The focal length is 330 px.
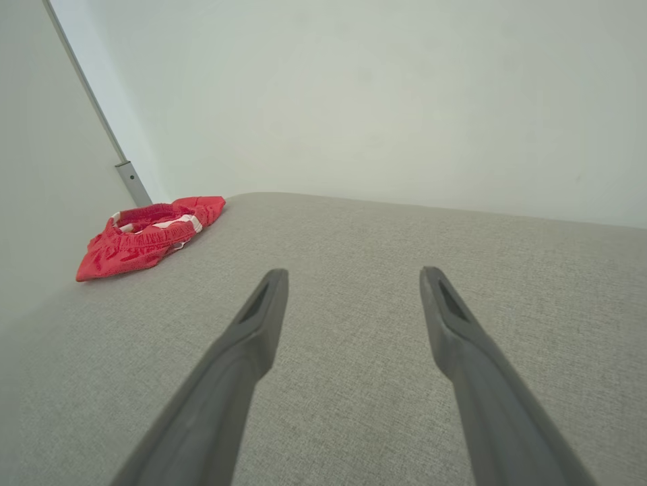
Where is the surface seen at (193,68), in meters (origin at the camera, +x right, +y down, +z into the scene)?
(-0.294, -0.398, 0.824)

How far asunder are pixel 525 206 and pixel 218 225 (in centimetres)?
47.6

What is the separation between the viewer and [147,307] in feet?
1.191

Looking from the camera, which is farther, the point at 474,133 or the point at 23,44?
the point at 23,44

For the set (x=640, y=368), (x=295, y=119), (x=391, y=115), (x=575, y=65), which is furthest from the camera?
(x=295, y=119)

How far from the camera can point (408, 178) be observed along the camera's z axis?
0.607m

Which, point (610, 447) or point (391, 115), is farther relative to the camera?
point (391, 115)

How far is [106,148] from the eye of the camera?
1.059 meters

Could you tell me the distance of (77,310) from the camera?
0.410m

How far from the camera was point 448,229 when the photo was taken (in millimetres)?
359

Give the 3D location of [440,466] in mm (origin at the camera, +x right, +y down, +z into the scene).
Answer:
(60, 116, 156)

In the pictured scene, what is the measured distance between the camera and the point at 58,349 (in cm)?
35.5

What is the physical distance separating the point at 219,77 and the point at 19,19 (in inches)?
21.56

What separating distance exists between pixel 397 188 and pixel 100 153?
90.3 centimetres

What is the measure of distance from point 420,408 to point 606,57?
18.27 inches

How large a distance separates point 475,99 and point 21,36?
108.1 centimetres

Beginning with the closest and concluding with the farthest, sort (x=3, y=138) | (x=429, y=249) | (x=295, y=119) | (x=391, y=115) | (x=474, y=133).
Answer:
(x=429, y=249), (x=474, y=133), (x=391, y=115), (x=295, y=119), (x=3, y=138)

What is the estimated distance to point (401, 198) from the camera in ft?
2.075

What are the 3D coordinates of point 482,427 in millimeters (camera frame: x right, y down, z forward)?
(32, 38, 61)

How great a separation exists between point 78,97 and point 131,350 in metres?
0.977

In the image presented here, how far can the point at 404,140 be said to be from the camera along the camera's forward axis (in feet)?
1.894

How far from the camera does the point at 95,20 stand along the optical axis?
3.201ft

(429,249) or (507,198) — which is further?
(507,198)
